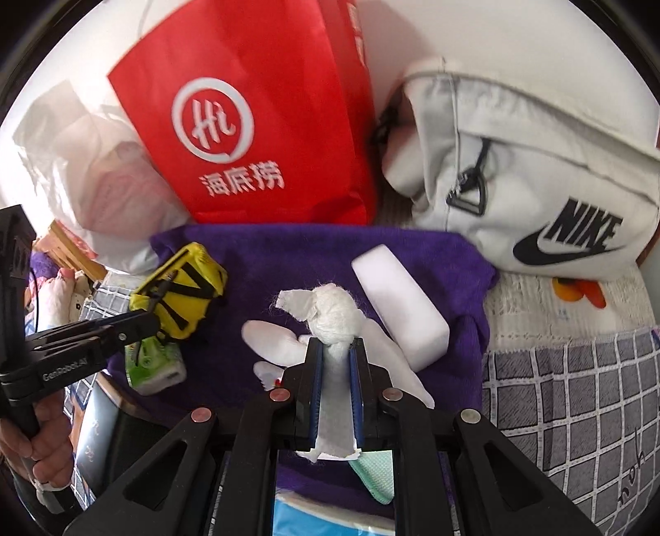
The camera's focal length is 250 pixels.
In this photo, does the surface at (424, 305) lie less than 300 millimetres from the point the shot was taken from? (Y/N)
Y

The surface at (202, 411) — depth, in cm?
Approximately 6.3 centimetres.

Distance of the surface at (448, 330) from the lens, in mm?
Depth: 131 millimetres.

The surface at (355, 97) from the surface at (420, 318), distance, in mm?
It's about 172 millimetres.

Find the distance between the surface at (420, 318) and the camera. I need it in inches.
Roughly 5.4 inches from the viewpoint.

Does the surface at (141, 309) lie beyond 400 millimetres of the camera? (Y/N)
N

